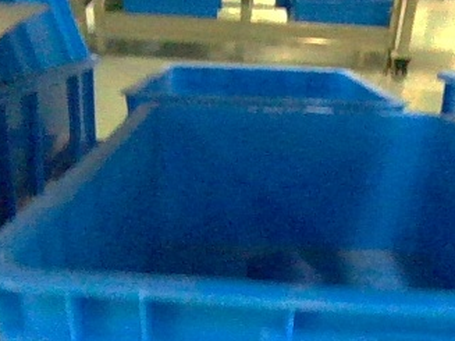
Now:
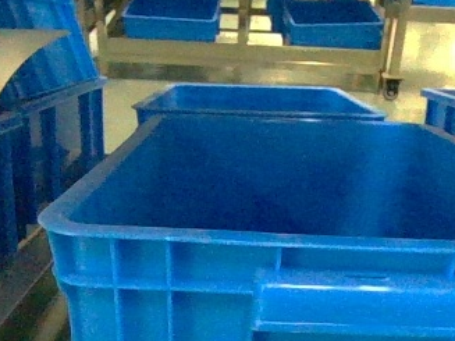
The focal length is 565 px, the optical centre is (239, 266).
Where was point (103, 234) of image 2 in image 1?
[56, 288]
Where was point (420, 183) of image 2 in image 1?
[444, 183]
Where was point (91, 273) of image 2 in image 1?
[44, 333]
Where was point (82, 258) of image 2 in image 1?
[31, 316]
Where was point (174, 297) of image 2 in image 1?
out of view
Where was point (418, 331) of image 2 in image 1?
out of view
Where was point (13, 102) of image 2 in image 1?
out of view
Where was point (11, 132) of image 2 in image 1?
out of view
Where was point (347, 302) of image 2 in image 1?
out of view
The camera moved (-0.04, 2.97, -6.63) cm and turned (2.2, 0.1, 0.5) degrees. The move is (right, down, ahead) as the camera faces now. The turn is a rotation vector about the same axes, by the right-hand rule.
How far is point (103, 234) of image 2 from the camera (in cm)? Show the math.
In image 1: (56, 288)
Lens distortion: small
With the camera's turn undone = (56, 288) rotated by (-2.2, -0.1, -0.5) degrees = (55, 311)
Disparity in y = 311 - 234 = 77 px
Pixels from centre = 311 - 266 = 45 px
Depth = (focal length * move down - pixels from centre * move ahead) / disparity = (565 * 2.97 - 45 * (-6.63)) / 77 = (1678.05 - (-298.35)) / 77 = 1976.4 / 77 = 25.7 cm
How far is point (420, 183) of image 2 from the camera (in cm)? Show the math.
In image 1: (444, 183)
Lens distortion: small
With the camera's turn undone = (444, 183) rotated by (-2.2, -0.1, -0.5) degrees = (441, 203)
Disparity in x = 441 - 420 = 21 px
Pixels from centre = 441 - 239 = 202 px
Depth = (focal length * move right - pixels from centre * move ahead) / disparity = (565 * (-0.04) - 202 * (-6.63)) / 21 = (-22.6 - (-1339.26)) / 21 = 1316.66 / 21 = 62.7 cm
